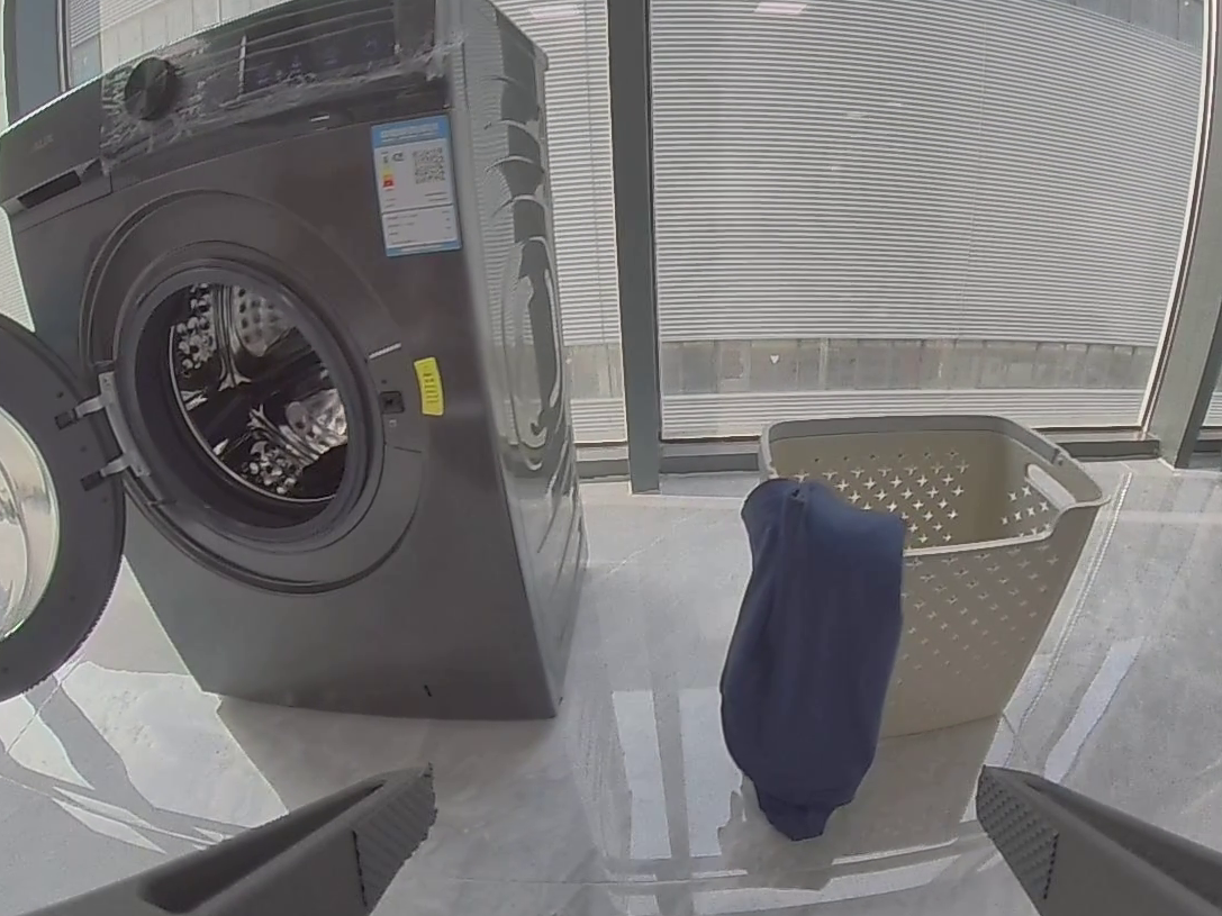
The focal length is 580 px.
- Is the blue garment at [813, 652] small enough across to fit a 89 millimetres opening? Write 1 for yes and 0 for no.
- 0
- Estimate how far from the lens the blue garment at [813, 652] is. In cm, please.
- 52.9 centimetres.
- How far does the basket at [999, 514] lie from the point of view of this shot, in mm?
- 775 millimetres.
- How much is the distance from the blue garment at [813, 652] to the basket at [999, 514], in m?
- 0.424 metres.
